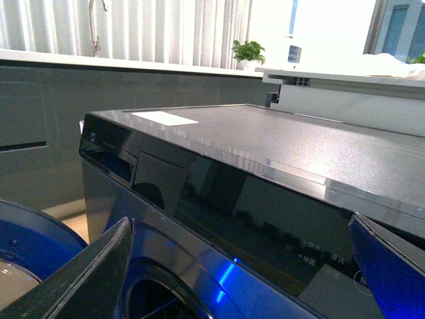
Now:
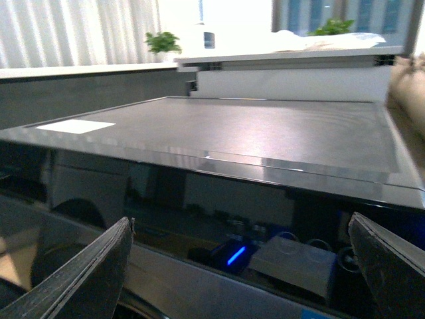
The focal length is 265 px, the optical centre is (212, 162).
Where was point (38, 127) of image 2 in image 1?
[133, 114]
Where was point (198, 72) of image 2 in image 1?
[282, 85]
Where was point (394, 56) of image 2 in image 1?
out of view
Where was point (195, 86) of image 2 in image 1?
[277, 98]
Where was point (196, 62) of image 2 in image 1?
[283, 74]
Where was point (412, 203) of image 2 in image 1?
out of view
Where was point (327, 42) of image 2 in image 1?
out of view
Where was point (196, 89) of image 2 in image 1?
[278, 101]
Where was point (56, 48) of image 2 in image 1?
[152, 45]
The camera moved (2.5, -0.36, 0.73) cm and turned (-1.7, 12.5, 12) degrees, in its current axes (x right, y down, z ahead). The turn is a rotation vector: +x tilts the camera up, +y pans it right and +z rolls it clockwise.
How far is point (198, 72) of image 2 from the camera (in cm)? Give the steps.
Match in image 1: (282, 85)
Lens distortion: small
Corrected for the turn = (282, 85) rotated by (1.7, -12.5, -12) degrees = (206, 72)
Disparity in x = 206 − 198 = 8 px, too small to triangulate
Depth ≈ 83.8 cm
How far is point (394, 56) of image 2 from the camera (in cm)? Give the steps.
Match in image 1: out of view, so can't triangulate
Depth ≈ 60.2 cm
